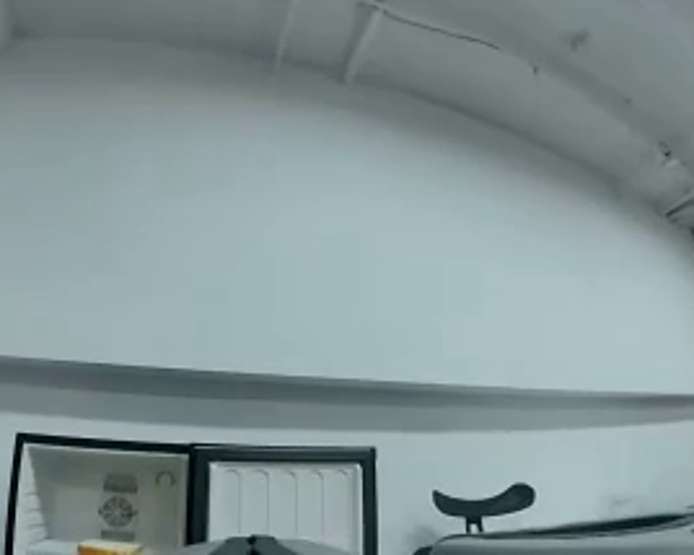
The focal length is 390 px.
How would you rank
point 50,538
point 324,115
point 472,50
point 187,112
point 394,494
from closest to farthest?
point 50,538
point 394,494
point 187,112
point 324,115
point 472,50

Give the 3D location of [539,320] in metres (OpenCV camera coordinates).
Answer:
(0.862, 0.166, 1.740)

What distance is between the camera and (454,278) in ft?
5.280

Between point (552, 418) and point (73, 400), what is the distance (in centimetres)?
195.4

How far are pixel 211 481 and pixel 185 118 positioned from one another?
1.362 meters

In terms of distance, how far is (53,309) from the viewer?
0.913 metres

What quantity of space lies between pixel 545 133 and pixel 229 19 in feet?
6.389

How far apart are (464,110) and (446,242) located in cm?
104.8

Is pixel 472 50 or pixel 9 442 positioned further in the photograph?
pixel 472 50

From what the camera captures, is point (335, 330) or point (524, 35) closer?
point (335, 330)

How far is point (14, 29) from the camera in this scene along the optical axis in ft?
4.343

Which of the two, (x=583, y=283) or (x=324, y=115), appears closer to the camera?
(x=324, y=115)

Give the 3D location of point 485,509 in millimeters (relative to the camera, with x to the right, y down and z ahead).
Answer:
(483, 717, 1140)

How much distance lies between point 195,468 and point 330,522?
0.308 m

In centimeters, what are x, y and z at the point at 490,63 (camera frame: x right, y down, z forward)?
(78.7, -113.0, 204.7)

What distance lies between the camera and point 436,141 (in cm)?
201.9

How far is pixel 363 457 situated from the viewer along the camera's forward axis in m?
0.805

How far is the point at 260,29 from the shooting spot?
1727 mm

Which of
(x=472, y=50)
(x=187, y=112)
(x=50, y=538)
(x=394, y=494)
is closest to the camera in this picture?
(x=50, y=538)

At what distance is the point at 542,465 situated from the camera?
156.9 cm

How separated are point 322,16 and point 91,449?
1.941 meters

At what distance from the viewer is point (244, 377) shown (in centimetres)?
111.5

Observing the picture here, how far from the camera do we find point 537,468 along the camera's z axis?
154.9cm
